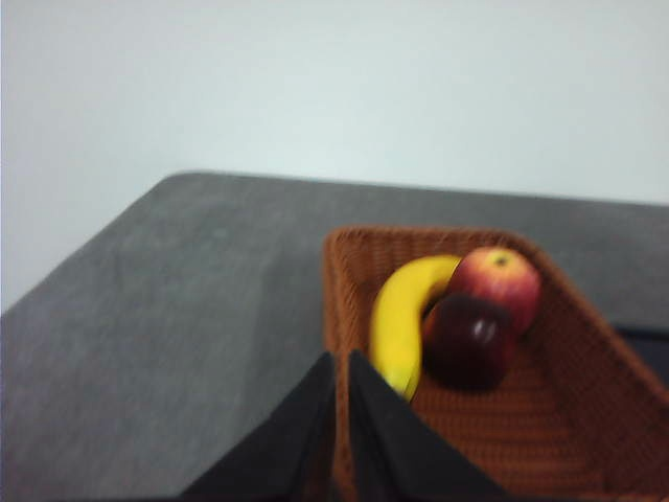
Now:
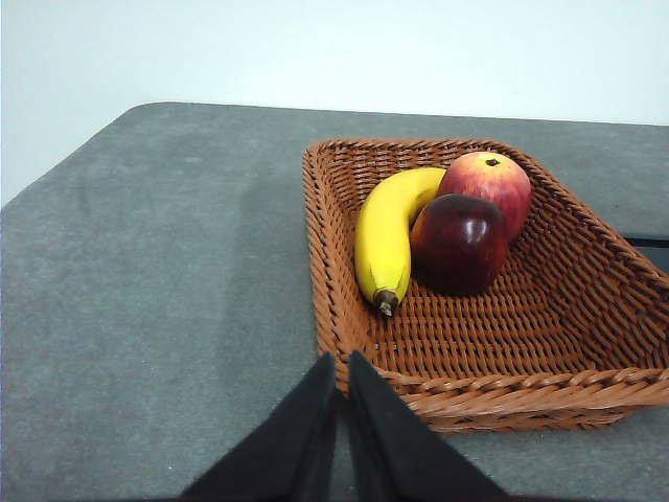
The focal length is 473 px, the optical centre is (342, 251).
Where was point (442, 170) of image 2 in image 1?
[456, 259]
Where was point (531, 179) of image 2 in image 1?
[540, 277]
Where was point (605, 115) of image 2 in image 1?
[620, 195]
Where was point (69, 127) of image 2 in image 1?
[107, 191]
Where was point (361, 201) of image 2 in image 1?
[377, 288]
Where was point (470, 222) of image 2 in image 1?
[479, 324]
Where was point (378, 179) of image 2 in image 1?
[395, 266]
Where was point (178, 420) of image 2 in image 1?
out of view
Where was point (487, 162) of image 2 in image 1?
[497, 262]
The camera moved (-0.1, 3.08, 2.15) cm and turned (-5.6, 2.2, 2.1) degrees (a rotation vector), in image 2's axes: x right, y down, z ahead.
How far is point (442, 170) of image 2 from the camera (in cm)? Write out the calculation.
In image 1: (456, 259)
Lens distortion: small
With the camera's turn undone = (456, 259) rotated by (5.6, -2.2, -2.1) degrees = (437, 209)
Shift in y = 209 − 170 = 39 px
Pixels from centre = 209 − 251 = -42 px
Depth = (focal length × move down − pixels from centre × move ahead) ÷ shift = (473 × 3.08 − (-42) × 2.15) ÷ 39 = (1456.84 − (-90.3)) ÷ 39 = 1547.14 ÷ 39 = 39.7 cm
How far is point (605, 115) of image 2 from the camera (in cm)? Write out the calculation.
In image 1: (620, 195)
Lens distortion: small
With the camera's turn undone = (620, 195) rotated by (5.6, -2.2, -2.1) degrees = (598, 139)
Shift in y = 139 − 115 = 24 px
Pixels from centre = 139 − 251 = -112 px
Depth = (focal length × move down − pixels from centre × move ahead) ÷ shift = (473 × 3.08 − (-112) × 2.15) ÷ 24 = (1456.84 − (-240.8)) ÷ 24 = 1697.64 ÷ 24 = 70.7 cm
